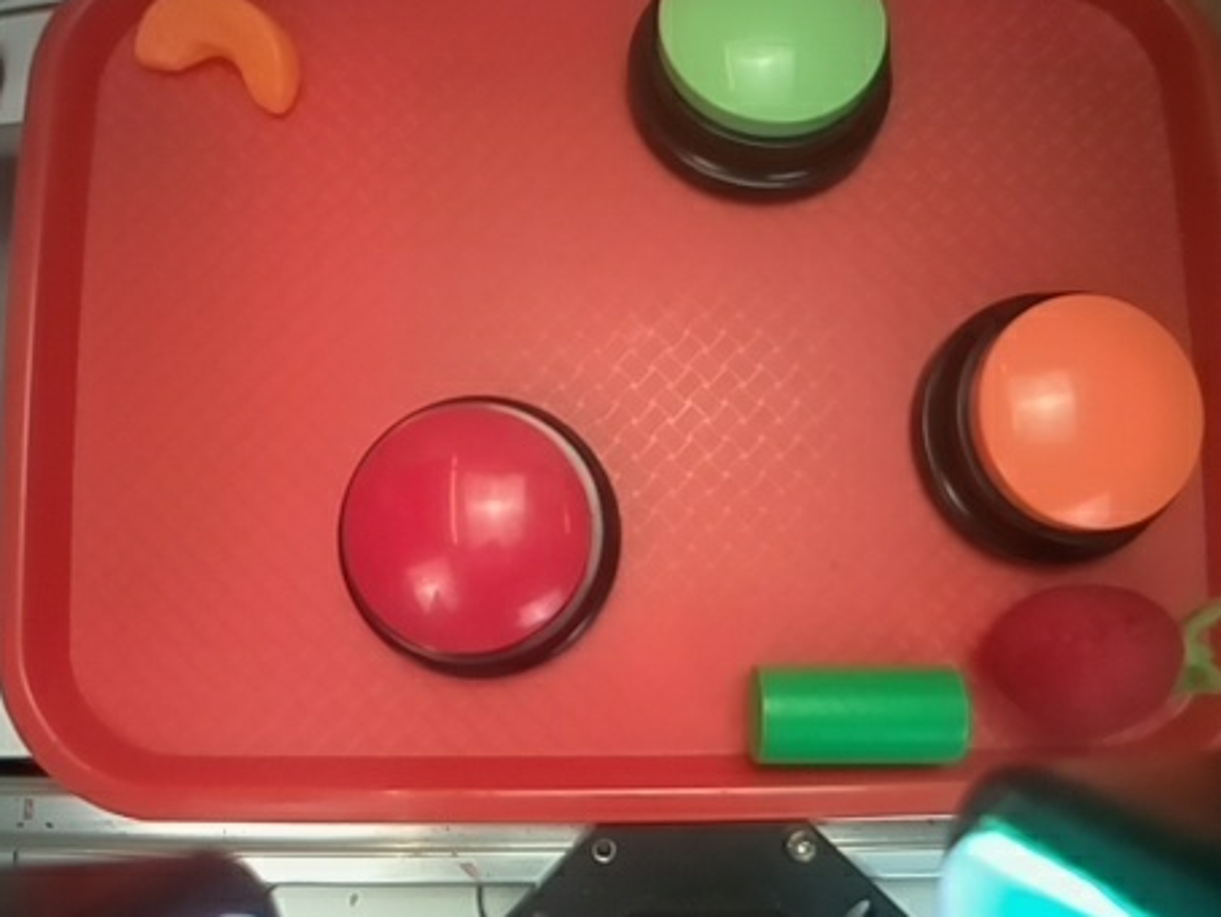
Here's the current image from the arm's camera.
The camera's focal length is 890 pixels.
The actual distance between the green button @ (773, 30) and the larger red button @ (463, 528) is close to 6.9 inches.
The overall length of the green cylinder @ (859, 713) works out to 2.6 inches.
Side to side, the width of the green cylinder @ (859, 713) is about 1.2 inches.
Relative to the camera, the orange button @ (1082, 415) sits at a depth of 9.9 inches.
